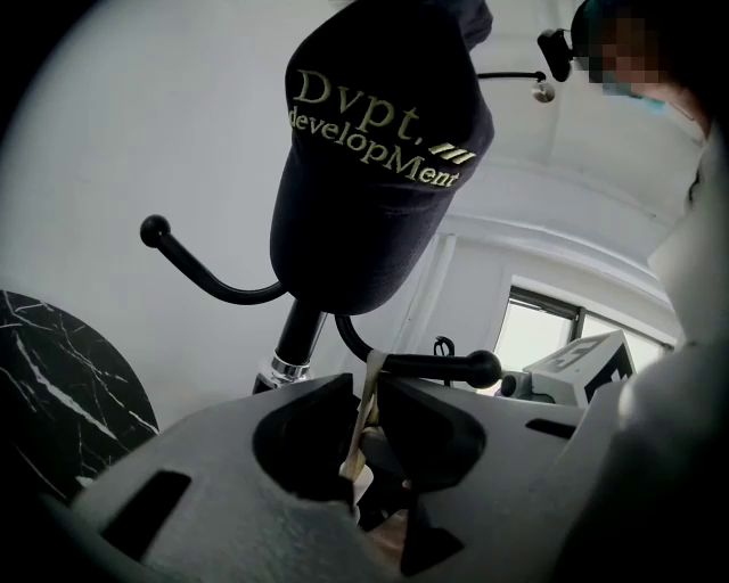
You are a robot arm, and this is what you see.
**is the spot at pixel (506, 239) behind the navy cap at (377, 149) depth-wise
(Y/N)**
Y

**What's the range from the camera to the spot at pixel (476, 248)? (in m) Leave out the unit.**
1.428

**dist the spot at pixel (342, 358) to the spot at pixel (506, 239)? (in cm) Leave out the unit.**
168.4

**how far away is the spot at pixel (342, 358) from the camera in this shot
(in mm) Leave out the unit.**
1375

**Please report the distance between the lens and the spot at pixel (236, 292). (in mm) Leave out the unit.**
106

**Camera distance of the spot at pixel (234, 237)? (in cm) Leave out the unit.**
53.8

